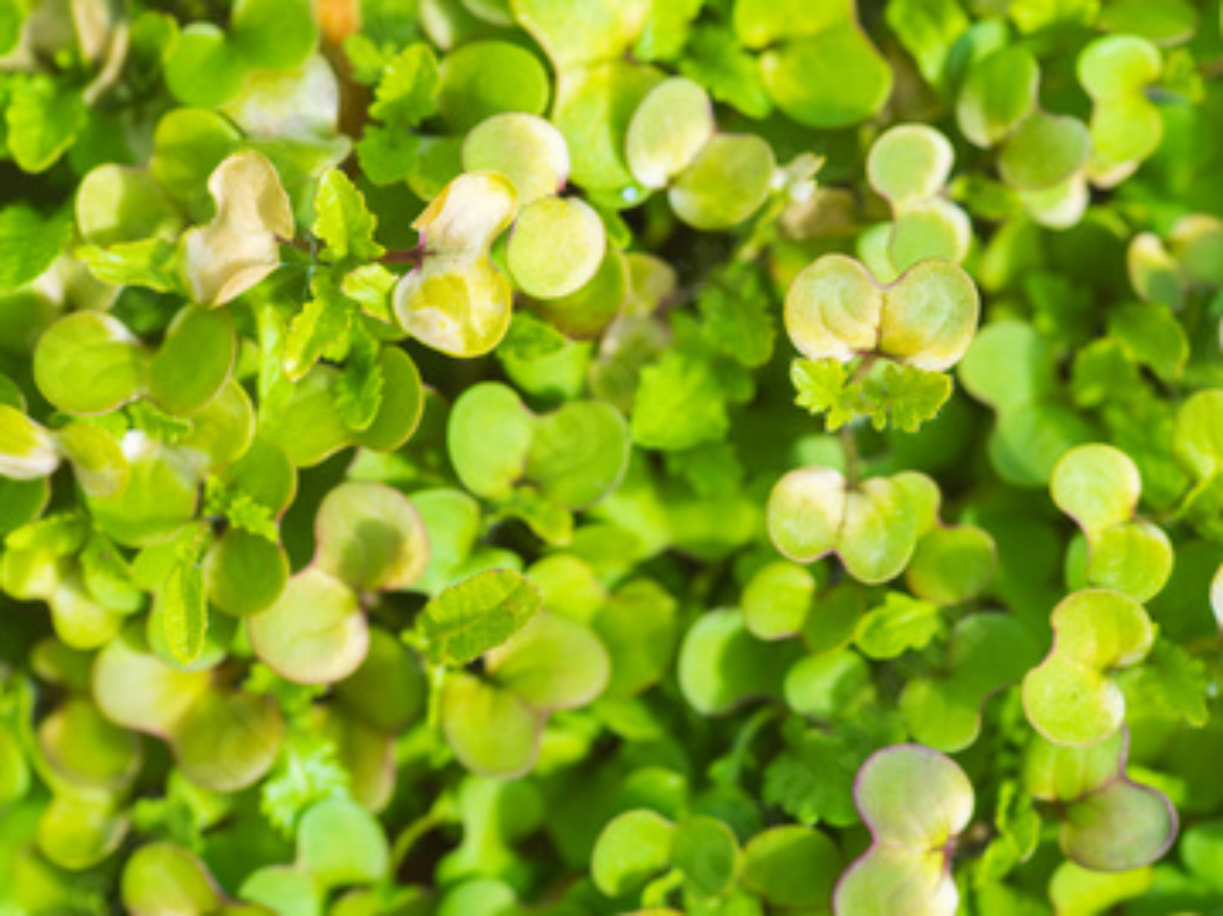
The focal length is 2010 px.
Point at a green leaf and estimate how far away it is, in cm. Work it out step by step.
Position in the image: (475, 618)
Endpoints: (417, 648), (533, 587)
Apparent size = √((533 − 417)² + (648 − 587)²) = 131 px
Real size ≈ 1.3 cm
Distance from the camera = focal length × real size ÷ apparent size = 2010 × 1.3 ÷ 131 = 19.9 cm
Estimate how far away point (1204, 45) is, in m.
0.234
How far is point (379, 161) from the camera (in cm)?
21.0
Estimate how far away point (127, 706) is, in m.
0.212
